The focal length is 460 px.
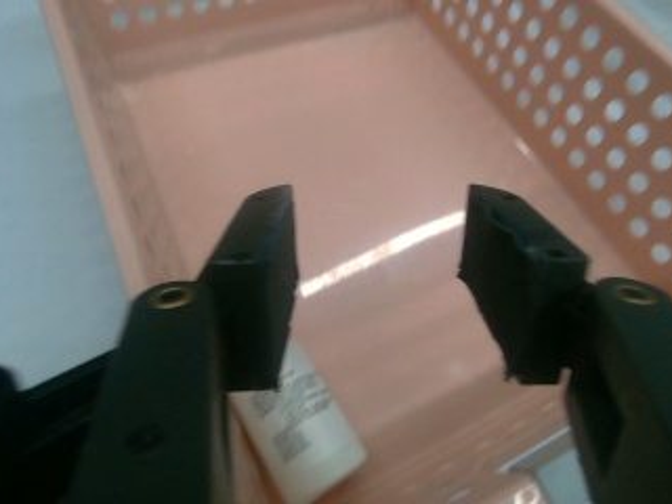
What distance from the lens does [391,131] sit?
0.252 meters

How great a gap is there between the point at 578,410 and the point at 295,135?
0.205m

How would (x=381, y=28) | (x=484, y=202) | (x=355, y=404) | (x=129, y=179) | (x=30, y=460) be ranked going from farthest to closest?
(x=381, y=28)
(x=355, y=404)
(x=129, y=179)
(x=484, y=202)
(x=30, y=460)

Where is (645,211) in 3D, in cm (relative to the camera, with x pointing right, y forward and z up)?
(14.0, 19.8, 1.9)

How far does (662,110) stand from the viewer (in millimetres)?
177

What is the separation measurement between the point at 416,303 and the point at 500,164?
0.319 feet

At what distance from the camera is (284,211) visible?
101 millimetres

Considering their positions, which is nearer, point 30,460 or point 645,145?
point 30,460

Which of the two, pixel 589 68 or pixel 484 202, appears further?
pixel 589 68

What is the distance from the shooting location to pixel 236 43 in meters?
0.279

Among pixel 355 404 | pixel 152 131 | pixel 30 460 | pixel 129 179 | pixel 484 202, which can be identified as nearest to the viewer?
pixel 30 460

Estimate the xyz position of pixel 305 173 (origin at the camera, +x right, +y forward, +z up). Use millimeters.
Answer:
(-15, 235, 40)

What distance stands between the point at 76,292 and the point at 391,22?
0.244 meters

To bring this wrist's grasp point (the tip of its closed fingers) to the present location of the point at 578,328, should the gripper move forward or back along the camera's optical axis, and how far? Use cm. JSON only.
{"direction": "back", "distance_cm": 2.8}

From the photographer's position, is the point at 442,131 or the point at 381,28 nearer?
the point at 442,131

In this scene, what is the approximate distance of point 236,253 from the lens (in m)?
0.084

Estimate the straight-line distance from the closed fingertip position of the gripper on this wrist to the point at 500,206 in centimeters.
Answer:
2.8

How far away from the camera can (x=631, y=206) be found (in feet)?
0.668

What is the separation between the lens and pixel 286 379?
0.515 feet

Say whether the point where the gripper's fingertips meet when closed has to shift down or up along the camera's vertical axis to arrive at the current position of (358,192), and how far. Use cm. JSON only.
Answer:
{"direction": "up", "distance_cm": 2.6}

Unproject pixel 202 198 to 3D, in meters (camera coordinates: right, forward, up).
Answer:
(-0.064, 0.224, 0.026)

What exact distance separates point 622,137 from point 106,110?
0.214 m

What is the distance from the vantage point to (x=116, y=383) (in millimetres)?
60

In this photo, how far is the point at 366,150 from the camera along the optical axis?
0.803 ft

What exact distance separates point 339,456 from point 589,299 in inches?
4.05

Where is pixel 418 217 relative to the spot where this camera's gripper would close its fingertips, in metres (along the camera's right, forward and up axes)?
(0.032, 0.119, 0.013)

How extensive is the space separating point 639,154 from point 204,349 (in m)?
0.205
